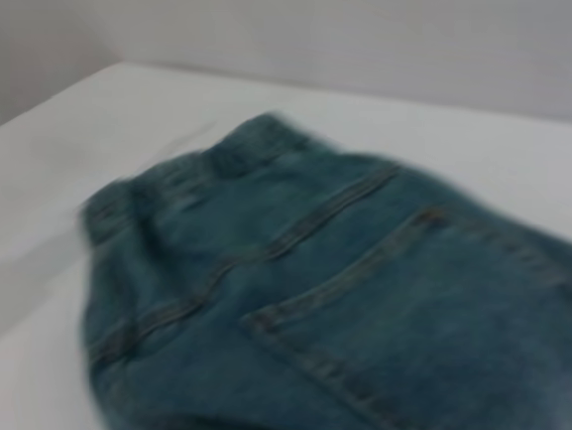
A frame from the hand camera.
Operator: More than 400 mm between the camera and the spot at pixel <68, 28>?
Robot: yes
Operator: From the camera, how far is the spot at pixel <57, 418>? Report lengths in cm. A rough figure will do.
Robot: That's 32 cm.
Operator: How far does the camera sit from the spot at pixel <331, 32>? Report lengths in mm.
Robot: Its depth is about 499 mm.
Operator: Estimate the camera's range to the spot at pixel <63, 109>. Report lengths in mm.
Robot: 744 mm from the camera.
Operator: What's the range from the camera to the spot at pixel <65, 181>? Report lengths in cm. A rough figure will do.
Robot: Approximately 57 cm.
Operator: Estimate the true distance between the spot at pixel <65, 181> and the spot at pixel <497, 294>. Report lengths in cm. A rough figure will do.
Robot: Just about 42 cm.
